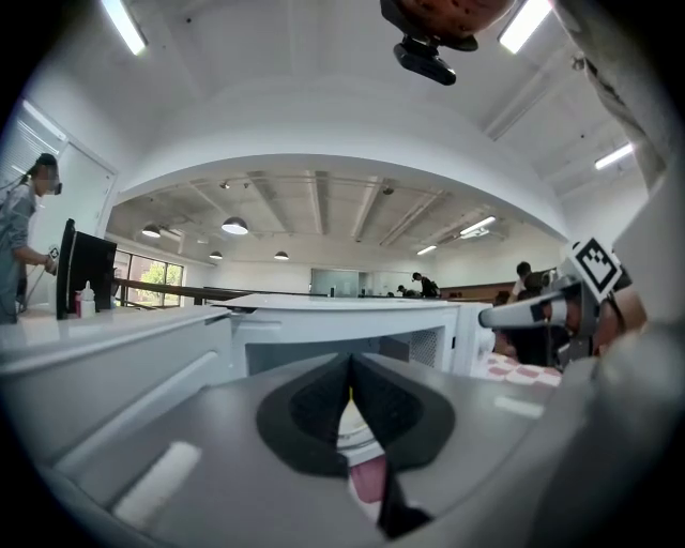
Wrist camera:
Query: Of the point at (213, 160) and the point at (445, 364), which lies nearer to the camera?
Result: The point at (445, 364)
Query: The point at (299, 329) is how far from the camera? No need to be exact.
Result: 0.14 m
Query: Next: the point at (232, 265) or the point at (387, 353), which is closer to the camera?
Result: The point at (387, 353)
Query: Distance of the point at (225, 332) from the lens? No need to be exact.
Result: 0.09 m
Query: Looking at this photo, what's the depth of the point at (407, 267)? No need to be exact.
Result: 4.83 m
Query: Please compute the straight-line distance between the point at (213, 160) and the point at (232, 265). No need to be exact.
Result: 3.72 m
